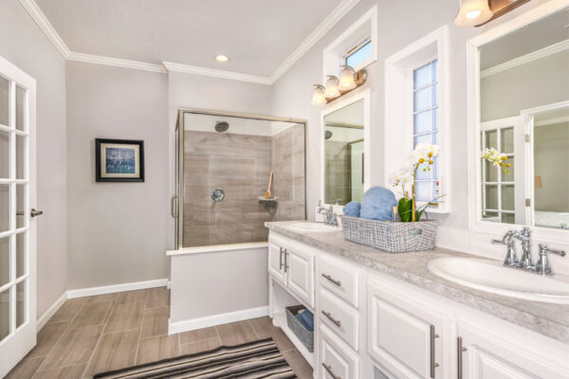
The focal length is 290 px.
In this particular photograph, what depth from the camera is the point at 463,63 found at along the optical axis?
1412mm

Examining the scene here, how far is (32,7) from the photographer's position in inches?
89.4

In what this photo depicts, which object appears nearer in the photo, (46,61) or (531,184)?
(531,184)

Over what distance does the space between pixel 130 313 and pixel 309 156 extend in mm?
2279

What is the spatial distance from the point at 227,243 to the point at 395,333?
5.99 ft

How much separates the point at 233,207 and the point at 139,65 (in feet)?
6.69

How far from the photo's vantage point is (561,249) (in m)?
1.06

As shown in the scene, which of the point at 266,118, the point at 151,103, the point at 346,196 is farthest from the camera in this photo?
the point at 151,103

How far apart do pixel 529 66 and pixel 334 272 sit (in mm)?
1222

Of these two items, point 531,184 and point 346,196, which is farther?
point 346,196

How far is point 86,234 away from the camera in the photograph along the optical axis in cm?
322

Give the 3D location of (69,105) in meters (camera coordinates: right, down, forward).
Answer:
(-2.28, -0.89, 3.13)

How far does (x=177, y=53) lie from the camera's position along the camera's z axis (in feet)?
10.1

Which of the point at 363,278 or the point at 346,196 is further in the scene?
the point at 346,196

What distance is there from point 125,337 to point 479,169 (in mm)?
2706

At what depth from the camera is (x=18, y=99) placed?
201cm

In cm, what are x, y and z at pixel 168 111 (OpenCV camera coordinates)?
(-136, -91, 344)

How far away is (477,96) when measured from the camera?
53.2 inches

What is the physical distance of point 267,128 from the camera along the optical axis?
9.64 ft

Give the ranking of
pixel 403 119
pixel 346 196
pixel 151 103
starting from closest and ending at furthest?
pixel 403 119, pixel 346 196, pixel 151 103

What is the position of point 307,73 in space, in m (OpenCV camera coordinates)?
(0.23, -1.14, 2.88)

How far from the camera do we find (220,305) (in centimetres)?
257

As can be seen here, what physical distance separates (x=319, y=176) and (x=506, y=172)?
62.7 inches
